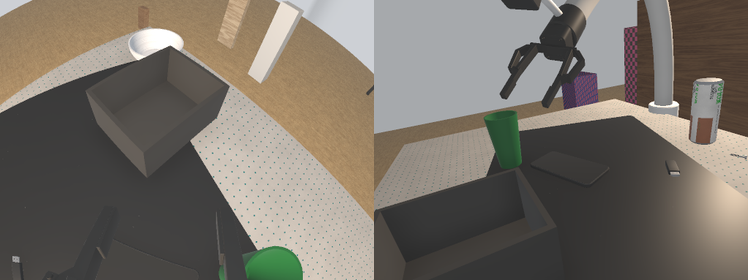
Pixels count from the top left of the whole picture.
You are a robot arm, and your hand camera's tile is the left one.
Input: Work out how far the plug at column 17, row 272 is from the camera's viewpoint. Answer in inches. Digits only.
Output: 7.3
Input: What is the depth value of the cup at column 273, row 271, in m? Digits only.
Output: 0.194
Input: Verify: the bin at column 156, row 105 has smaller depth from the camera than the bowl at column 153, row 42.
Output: yes
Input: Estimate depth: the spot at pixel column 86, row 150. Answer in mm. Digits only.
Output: 314
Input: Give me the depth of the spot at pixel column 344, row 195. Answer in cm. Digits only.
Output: 32.8
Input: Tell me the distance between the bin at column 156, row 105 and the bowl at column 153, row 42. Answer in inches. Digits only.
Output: 7.6
